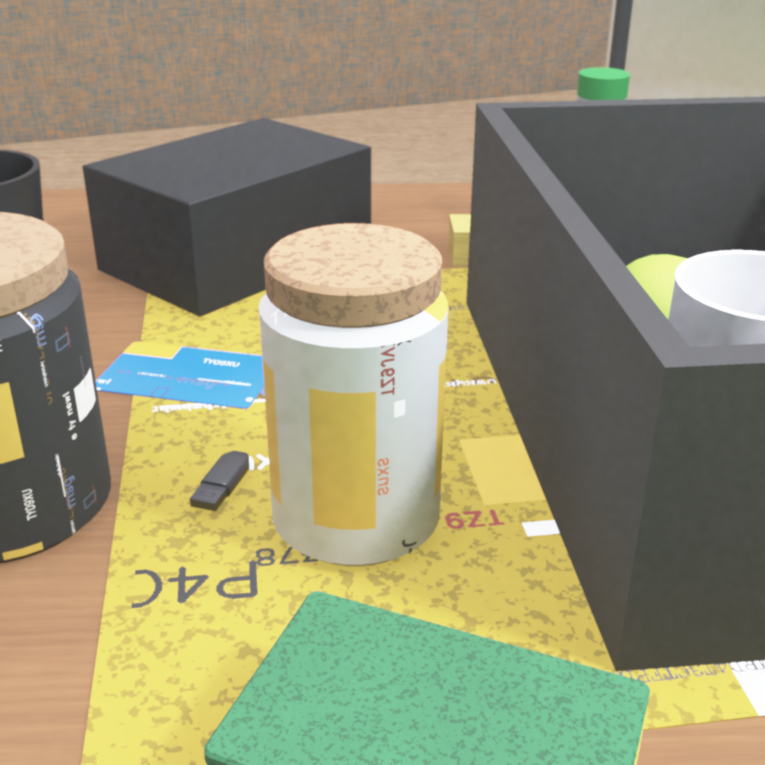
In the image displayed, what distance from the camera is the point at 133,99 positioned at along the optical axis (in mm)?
3655

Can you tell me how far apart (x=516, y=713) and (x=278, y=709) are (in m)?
0.07

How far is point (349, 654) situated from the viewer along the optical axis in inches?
12.06

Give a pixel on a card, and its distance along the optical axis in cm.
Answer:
(185,375), 52.7 cm

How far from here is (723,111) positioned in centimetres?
55.2

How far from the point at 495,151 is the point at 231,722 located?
321mm

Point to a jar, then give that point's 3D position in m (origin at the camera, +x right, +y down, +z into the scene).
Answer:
(354,390), at (-0.010, 0.003, 0.349)

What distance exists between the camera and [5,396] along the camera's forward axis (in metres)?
0.36

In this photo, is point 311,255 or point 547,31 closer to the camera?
point 311,255

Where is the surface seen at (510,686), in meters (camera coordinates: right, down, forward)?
(0.038, 0.089, 0.295)

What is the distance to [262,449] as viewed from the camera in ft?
1.53

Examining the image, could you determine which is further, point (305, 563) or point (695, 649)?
point (305, 563)

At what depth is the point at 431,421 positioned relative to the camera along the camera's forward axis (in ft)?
1.23

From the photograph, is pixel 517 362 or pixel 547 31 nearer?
pixel 517 362

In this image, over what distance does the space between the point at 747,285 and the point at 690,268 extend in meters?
0.03

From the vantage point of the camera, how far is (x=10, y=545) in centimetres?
38.8

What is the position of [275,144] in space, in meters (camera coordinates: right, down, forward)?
(-0.070, -0.154, 0.652)

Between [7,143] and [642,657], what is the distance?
3646 millimetres

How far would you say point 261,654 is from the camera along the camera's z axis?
13.95 inches
